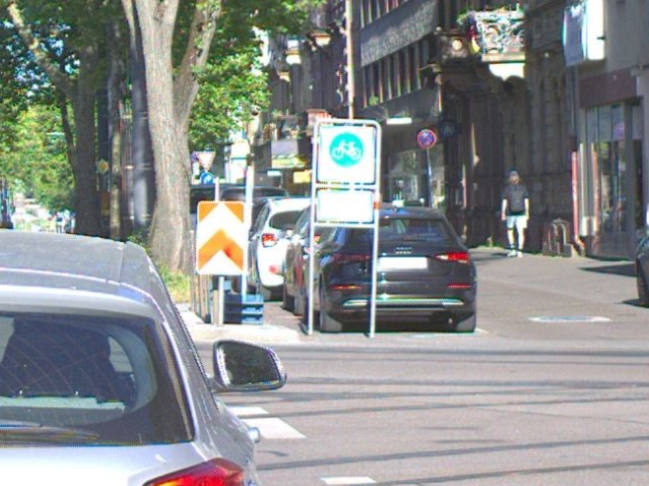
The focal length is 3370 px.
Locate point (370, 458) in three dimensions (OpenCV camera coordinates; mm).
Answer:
(253, 1186, 18731)

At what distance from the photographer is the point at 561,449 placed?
1924 centimetres

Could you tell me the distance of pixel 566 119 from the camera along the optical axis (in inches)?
3032

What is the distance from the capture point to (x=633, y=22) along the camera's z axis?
66724mm

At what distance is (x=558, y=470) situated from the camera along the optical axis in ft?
58.1

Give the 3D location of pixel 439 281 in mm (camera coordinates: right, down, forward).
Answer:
(1276, 426, 37682)

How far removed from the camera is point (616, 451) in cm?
1909

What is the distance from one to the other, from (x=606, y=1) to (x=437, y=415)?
4677cm

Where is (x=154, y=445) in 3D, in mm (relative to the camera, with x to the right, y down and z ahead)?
(-345, 408, 6838)

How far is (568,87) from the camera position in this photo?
76.8 m

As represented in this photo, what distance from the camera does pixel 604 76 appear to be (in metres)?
70.4

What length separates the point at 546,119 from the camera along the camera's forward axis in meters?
80.3

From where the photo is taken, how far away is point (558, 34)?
3042 inches
